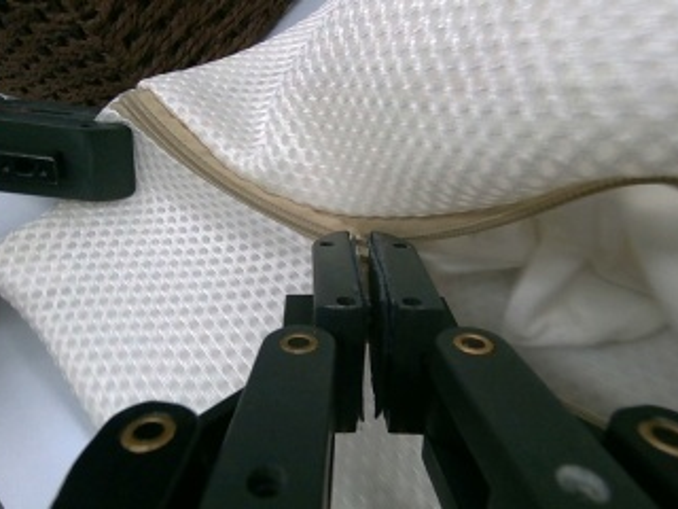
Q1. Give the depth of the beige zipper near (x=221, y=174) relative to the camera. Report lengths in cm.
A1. 12.4 cm or so.

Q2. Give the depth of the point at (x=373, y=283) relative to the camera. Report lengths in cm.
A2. 9.4 cm or so.

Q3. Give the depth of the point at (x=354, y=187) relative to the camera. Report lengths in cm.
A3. 10.1 cm or so.

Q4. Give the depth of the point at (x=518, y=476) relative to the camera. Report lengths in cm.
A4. 4.9 cm or so.

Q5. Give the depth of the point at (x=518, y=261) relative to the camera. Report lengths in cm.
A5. 11.6 cm or so.

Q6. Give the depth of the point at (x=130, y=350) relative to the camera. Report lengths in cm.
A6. 12.2 cm or so.

